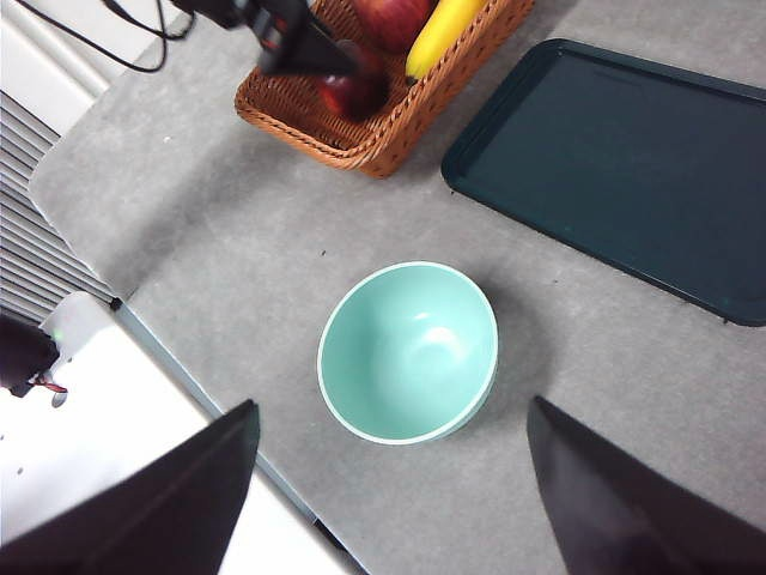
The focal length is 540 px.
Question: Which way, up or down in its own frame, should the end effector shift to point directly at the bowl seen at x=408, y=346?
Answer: Go down.

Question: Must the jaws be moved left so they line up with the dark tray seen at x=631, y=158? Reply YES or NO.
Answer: NO

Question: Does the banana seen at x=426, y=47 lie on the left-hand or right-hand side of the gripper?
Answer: Right!

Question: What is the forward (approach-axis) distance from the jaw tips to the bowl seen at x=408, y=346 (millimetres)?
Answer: The bowl seen at x=408, y=346 is 244 millimetres ahead.

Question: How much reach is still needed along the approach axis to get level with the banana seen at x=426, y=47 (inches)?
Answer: The banana seen at x=426, y=47 is 15.3 inches ahead.

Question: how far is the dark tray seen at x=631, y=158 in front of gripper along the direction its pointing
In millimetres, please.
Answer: Approximately 293 millimetres.

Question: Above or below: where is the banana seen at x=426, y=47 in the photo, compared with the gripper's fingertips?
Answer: In the photo, the banana seen at x=426, y=47 is above the gripper's fingertips.

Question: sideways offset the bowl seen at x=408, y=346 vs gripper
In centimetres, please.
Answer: Approximately 1.1 centimetres to the right.

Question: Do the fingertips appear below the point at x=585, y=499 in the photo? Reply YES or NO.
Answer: NO.

